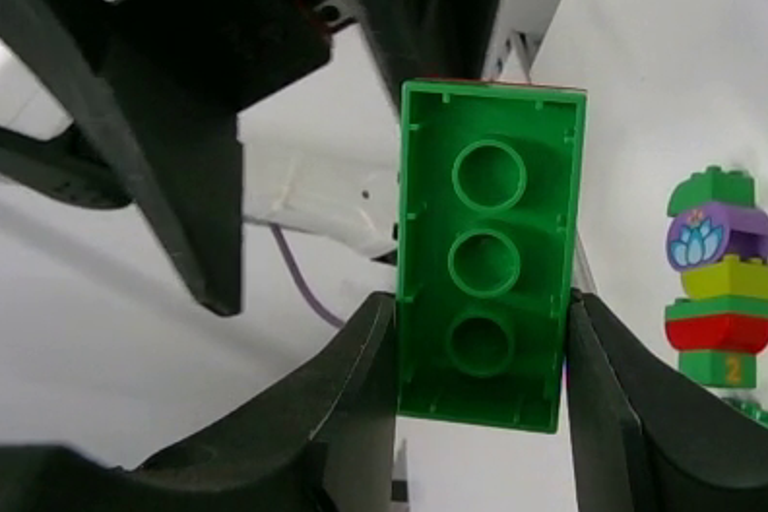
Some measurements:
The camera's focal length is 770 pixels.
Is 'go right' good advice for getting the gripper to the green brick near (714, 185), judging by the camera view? yes
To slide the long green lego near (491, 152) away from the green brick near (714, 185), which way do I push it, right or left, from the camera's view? left
